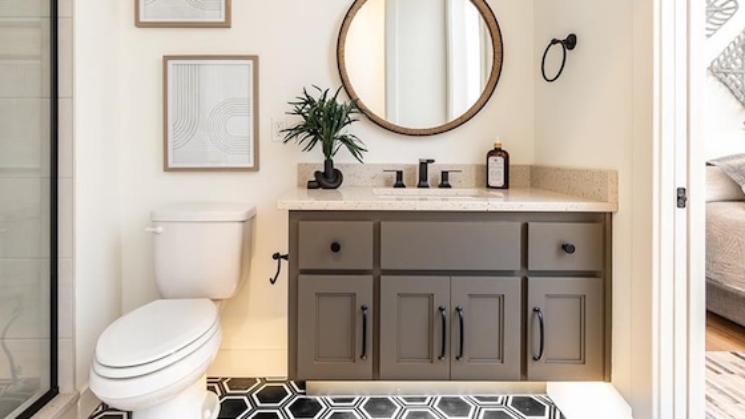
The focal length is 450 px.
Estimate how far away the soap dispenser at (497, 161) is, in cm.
194.8
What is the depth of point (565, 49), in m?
1.742
